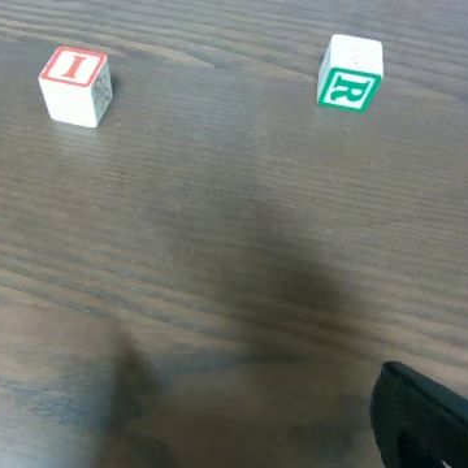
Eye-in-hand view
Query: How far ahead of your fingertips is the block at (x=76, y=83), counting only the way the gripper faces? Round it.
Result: 17cm
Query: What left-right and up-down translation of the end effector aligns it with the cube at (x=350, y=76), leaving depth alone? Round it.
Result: 10cm right, then 5cm up
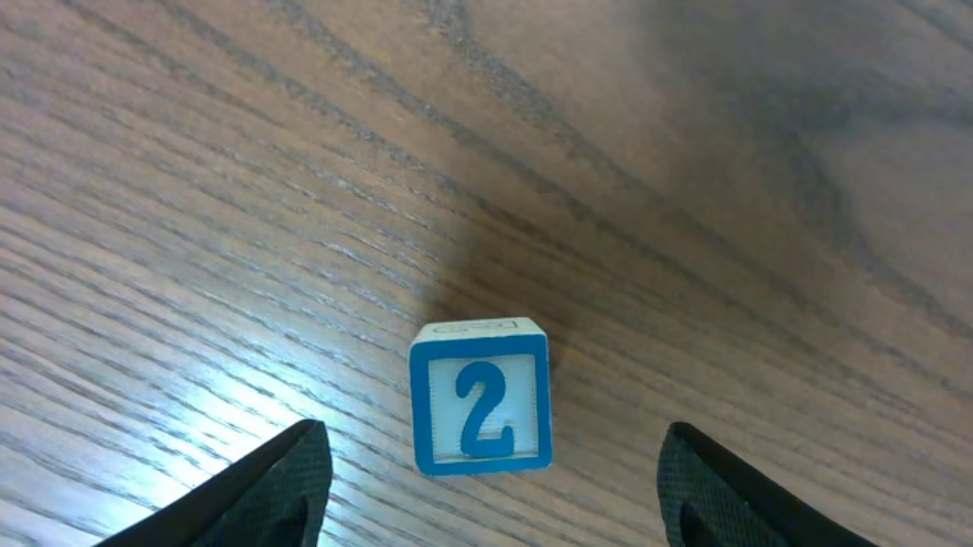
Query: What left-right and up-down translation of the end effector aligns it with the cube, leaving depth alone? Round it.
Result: 0cm left, then 1cm up
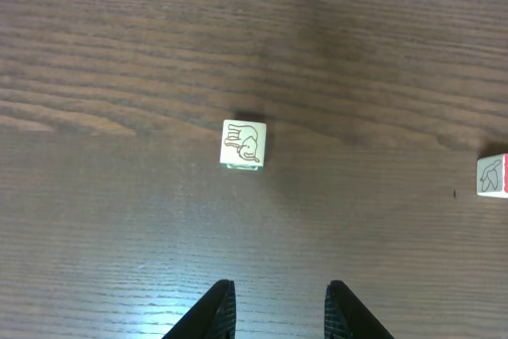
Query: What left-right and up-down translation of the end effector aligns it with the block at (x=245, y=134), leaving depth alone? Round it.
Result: 2cm left, then 0cm up
